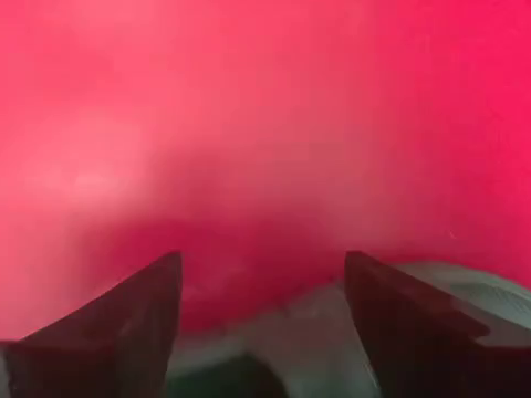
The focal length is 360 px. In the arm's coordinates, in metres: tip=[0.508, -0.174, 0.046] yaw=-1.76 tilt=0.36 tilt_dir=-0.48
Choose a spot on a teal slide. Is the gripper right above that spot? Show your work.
Teal slide: pixel (487, 293)
Where the gripper would land: (251, 244)
Error right in the image ≈ 0.100 m
Error up in the image ≈ -0.022 m
Image right, in the arm's axes = (cos(yaw), sin(yaw)) = (cos(-1.76), sin(-1.76)) = (-0.188, -0.982)
Image up, in the arm's axes = (-sin(yaw), cos(yaw)) = (0.982, -0.188)
Move = error right * image right + error up * image up = 0.100 * (-0.188, -0.982) + (-0.022) * (0.982, -0.188) = (-0.040, -0.094) m
New position = tip + move = (0.508, -0.174) + (-0.040, -0.094) = (0.468, -0.268) m
Distance to move = sqrt((-0.040)^2 + (-0.094)^2) = 0.102 m
Lined up (within 0.02 m)? 0.102 >= 0.02, so no
